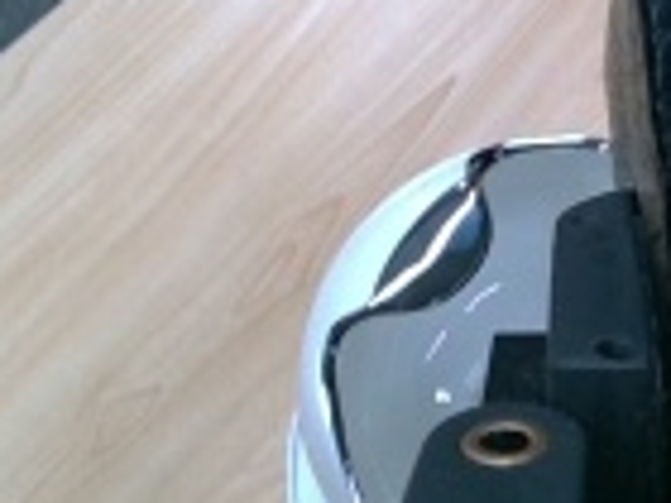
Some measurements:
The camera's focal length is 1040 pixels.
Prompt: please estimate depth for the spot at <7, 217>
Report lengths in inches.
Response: Depth: 18.3 inches.

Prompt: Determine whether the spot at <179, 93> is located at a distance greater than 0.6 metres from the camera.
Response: no

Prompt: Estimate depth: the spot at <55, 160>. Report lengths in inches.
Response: It's roughly 18.6 inches from the lens.

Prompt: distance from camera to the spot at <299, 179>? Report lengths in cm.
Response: 43.5 centimetres or so.

